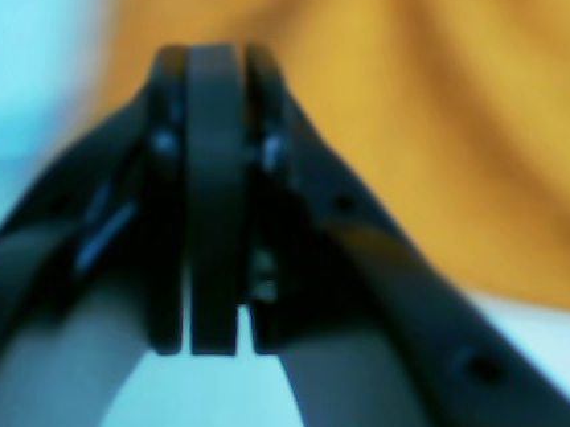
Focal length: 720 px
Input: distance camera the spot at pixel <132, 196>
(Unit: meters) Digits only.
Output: 0.087
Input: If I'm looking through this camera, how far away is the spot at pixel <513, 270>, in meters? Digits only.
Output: 0.203
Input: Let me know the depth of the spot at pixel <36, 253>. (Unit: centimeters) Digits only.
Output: 7.5
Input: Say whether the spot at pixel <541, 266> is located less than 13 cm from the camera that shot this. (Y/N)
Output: N
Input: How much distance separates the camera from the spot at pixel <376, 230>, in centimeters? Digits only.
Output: 8.3
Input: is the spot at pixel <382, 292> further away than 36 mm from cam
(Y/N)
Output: Y
